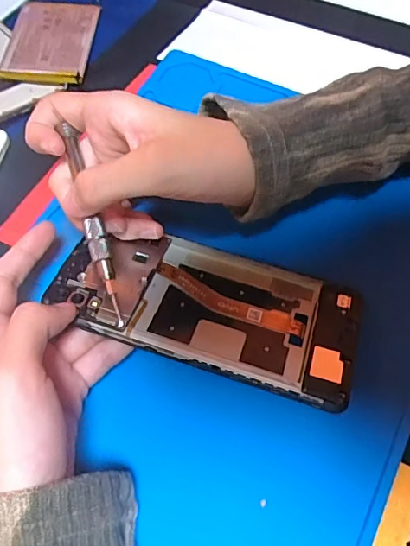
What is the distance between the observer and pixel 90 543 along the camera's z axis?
0.182m

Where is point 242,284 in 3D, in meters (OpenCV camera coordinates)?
(0.020, 0.006, 0.256)

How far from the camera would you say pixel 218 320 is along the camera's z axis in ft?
0.788

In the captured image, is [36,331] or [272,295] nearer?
[36,331]

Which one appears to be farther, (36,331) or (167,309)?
(167,309)

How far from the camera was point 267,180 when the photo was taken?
226mm

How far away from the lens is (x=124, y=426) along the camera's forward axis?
0.778 feet

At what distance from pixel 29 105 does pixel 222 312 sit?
19.4cm

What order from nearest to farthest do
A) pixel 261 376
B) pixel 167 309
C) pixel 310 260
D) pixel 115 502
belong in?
pixel 115 502 → pixel 261 376 → pixel 167 309 → pixel 310 260

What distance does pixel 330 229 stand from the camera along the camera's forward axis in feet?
0.905

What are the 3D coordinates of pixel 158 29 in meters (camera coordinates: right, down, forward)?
(-0.034, -0.179, 0.356)

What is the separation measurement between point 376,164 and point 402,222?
0.147 ft

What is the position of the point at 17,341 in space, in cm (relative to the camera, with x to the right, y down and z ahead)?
(-7.2, 2.7, 18.9)

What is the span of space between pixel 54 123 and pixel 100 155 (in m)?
0.028

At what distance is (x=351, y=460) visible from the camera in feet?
0.752

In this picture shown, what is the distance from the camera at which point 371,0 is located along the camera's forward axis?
443 mm

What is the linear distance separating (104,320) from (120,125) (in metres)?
0.091

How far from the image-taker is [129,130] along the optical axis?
22.2 cm

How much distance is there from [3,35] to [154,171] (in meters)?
0.237

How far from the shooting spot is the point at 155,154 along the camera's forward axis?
0.685 ft

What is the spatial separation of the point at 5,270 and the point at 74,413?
0.076 meters

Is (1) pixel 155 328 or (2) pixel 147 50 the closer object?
(1) pixel 155 328

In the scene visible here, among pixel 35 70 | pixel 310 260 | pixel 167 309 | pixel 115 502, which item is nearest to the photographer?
pixel 115 502
